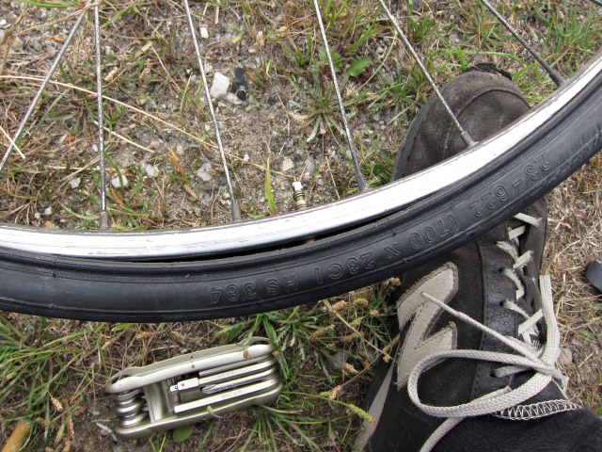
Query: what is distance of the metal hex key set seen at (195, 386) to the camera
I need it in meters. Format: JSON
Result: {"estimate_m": 0.305}
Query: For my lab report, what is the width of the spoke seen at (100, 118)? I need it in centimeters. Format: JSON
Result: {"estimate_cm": 0.2}
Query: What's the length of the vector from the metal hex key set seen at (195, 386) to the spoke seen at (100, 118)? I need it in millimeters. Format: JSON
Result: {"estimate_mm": 137}
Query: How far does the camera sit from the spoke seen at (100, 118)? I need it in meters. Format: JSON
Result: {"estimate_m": 0.274}
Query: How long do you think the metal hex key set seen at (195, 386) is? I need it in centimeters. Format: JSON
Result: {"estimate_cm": 8.3}
